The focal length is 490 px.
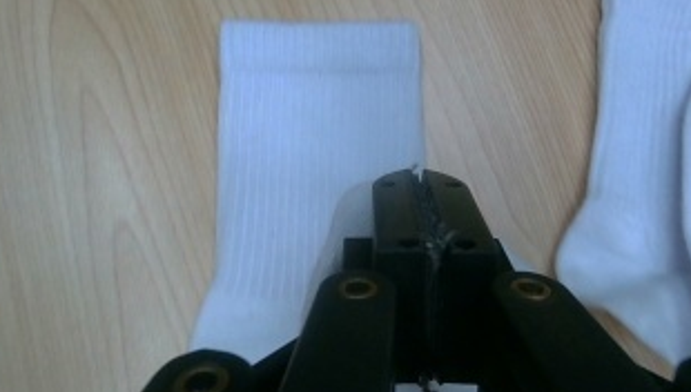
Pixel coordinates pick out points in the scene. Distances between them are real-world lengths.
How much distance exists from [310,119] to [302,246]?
0.147ft

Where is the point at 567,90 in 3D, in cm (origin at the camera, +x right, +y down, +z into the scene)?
(8.7, -4.1, 18.5)

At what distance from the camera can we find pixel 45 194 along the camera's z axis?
6.29 inches

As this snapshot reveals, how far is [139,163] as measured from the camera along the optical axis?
0.540ft

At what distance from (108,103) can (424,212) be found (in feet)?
0.417

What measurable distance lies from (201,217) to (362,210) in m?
0.053

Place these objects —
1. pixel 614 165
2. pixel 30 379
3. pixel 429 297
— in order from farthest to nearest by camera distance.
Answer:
pixel 614 165 > pixel 30 379 > pixel 429 297

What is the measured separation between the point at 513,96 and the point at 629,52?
2.03 inches

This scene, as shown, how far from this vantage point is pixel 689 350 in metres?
0.136

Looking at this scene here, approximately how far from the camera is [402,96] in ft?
0.574

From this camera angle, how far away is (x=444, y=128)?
17.7cm

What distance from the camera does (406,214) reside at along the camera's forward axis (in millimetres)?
90

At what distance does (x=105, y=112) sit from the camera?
0.167m

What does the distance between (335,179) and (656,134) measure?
0.416ft

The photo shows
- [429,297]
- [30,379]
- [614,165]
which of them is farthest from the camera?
[614,165]

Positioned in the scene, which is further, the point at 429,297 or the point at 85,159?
the point at 85,159

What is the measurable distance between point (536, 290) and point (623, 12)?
166 mm

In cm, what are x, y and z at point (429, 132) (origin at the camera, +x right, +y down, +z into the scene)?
(3.1, -2.3, 17.6)

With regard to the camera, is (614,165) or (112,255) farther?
(614,165)

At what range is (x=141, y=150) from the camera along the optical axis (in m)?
0.166

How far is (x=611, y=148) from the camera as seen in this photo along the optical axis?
17.9 centimetres

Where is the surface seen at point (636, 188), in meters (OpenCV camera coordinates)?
(0.110, -0.003, 0.177)

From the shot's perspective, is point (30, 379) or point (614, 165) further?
point (614, 165)
